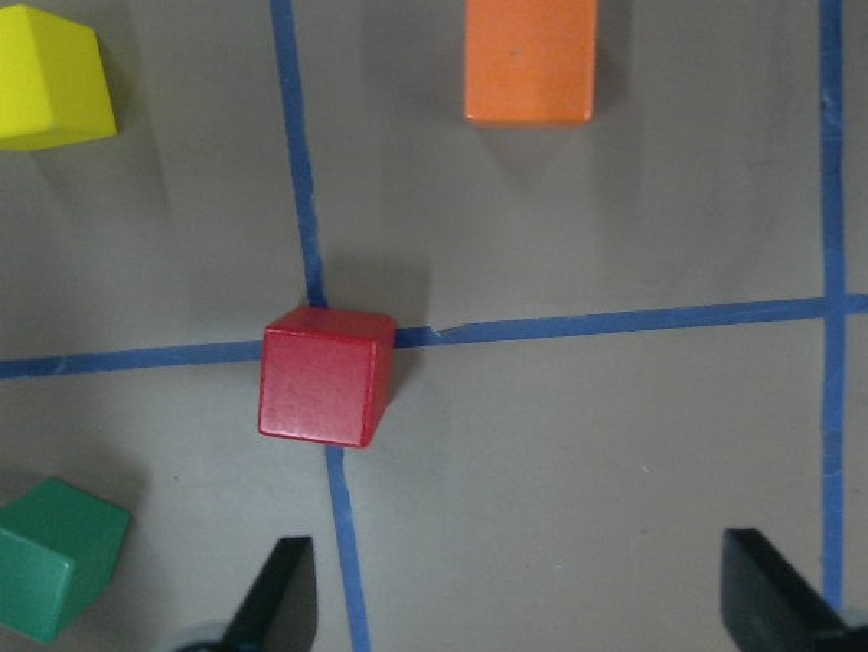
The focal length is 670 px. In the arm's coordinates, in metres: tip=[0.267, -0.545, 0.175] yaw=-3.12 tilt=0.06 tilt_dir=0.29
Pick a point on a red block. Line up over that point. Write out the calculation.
Red block: at (325, 381)
Where the gripper would land: (511, 383)
Error right in the picture ~ -0.079 m
Error up in the picture ~ 0.013 m
Picture right, in the arm's axes = (cos(yaw), sin(yaw)) = (cos(-3.12), sin(-3.12)) = (-1.000, -0.022)
Picture up, in the arm's axes = (-sin(yaw), cos(yaw)) = (0.022, -1.000)
Move = error right * picture right + error up * picture up = -0.079 * (-1.000, -0.022) + 0.013 * (0.022, -1.000) = (0.079, -0.011) m
New position = tip + move = (0.267, -0.545) + (0.079, -0.011) = (0.346, -0.556) m
Length of the move = sqrt(0.079**2 + (-0.011)**2) = 0.080 m
Lined up before moving (within 0.02 m)? 0.080 >= 0.02, so no
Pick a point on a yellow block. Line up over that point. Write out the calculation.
Yellow block: at (55, 104)
Where the gripper would land: (511, 383)
Error right in the picture ~ -0.188 m
Error up in the picture ~ 0.131 m
Picture right, in the arm's axes = (cos(yaw), sin(yaw)) = (cos(-3.12), sin(-3.12)) = (-1.000, -0.022)
Picture up, in the arm's axes = (-sin(yaw), cos(yaw)) = (0.022, -1.000)
Move = error right * picture right + error up * picture up = -0.188 * (-1.000, -0.022) + 0.131 * (0.022, -1.000) = (0.191, -0.127) m
New position = tip + move = (0.267, -0.545) + (0.191, -0.127) = (0.458, -0.672) m
Length of the move = sqrt(0.191**2 + (-0.127)**2) = 0.229 m
Lined up before moving (within 0.02 m)? 0.229 >= 0.02, so no
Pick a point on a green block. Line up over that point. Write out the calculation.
Green block: at (62, 535)
Where the gripper would land: (511, 383)
Error right in the picture ~ -0.220 m
Error up in the picture ~ -0.068 m
Picture right, in the arm's axes = (cos(yaw), sin(yaw)) = (cos(-3.12), sin(-3.12)) = (-1.000, -0.022)
Picture up, in the arm's axes = (-sin(yaw), cos(yaw)) = (0.022, -1.000)
Move = error right * picture right + error up * picture up = -0.220 * (-1.000, -0.022) + (-0.068) * (0.022, -1.000) = (0.219, 0.073) m
New position = tip + move = (0.267, -0.545) + (0.219, 0.073) = (0.486, -0.472) m
Length of the move = sqrt(0.219**2 + 0.073**2) = 0.231 m
Lined up before moving (within 0.02 m)? 0.231 >= 0.02, so no
